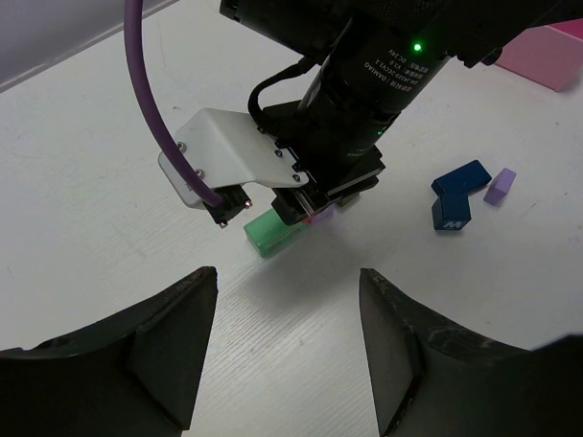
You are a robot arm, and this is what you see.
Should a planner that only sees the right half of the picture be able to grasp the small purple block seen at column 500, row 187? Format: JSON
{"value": "yes"}
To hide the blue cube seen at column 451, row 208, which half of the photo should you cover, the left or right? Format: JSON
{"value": "right"}
